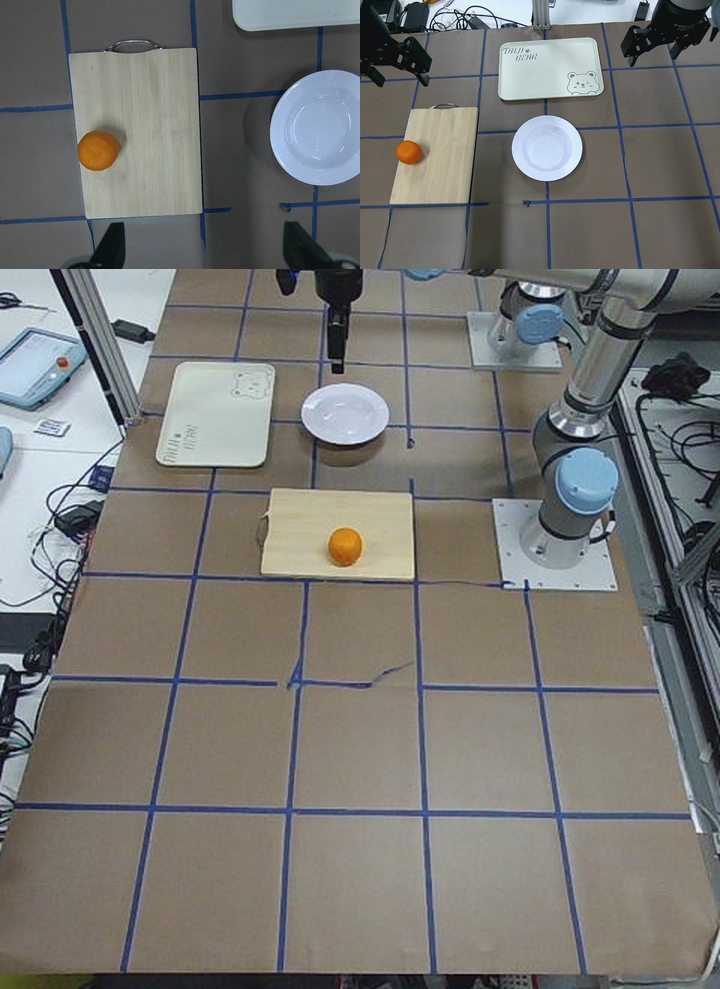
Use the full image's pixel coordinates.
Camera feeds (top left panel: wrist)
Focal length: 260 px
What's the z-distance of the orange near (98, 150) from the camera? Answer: Roughly 0.449 meters from the viewpoint.
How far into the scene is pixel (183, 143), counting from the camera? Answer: 0.521 meters, roughly.
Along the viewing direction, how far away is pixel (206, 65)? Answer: The depth is 0.507 meters.
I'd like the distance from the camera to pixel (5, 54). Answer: Approximately 0.498 meters.
